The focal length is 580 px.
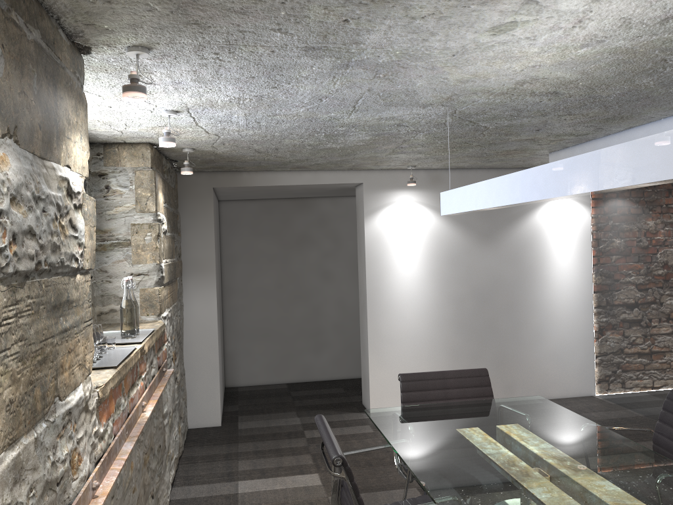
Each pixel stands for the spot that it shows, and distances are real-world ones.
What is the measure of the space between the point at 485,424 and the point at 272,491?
1.66 metres

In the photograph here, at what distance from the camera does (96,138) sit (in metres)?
3.32

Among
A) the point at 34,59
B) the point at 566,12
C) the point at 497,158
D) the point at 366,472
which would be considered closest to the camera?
the point at 34,59

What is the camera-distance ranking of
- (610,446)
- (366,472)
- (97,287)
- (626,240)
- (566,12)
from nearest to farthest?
1. (566,12)
2. (610,446)
3. (97,287)
4. (366,472)
5. (626,240)

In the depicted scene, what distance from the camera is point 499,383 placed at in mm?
5338

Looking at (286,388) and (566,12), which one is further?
(286,388)

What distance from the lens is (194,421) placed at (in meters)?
4.89

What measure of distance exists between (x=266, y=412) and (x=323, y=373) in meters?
1.26

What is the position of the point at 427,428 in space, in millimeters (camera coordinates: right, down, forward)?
(387, 747, 2478)

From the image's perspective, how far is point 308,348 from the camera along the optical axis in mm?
6419

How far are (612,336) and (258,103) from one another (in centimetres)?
408

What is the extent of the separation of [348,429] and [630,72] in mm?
3393

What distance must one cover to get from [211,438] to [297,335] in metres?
1.94

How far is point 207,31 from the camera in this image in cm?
174

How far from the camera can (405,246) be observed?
518 centimetres

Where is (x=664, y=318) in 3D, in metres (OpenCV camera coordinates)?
(2.57, 0.52, 4.57)

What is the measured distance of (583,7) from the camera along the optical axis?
5.40 ft

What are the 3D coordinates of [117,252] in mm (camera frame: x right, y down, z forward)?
(-1305, -2, 3470)

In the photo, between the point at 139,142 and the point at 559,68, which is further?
the point at 139,142

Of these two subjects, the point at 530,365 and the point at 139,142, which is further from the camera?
the point at 530,365

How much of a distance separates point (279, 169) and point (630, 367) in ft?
11.3

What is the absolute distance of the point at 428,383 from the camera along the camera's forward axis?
9.67ft

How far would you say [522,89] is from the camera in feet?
8.29
